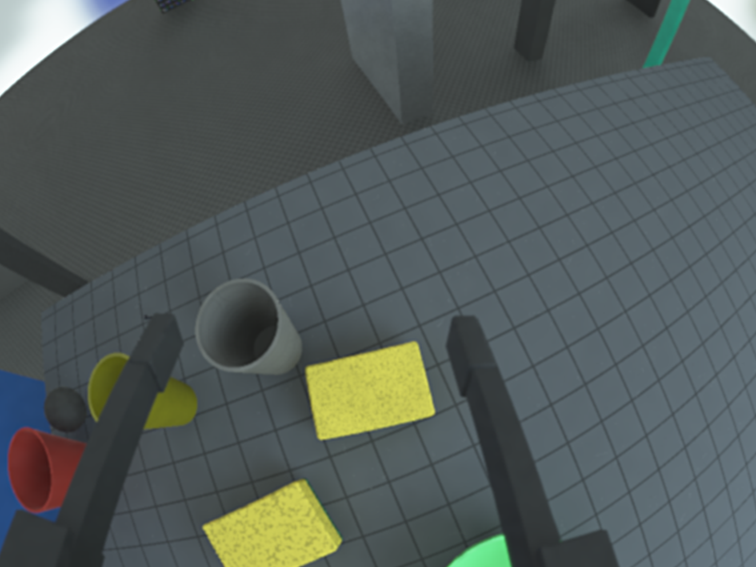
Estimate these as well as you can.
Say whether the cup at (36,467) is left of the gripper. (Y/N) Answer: Y
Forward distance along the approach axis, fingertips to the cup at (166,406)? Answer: 93 mm
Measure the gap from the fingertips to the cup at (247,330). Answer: 244 mm
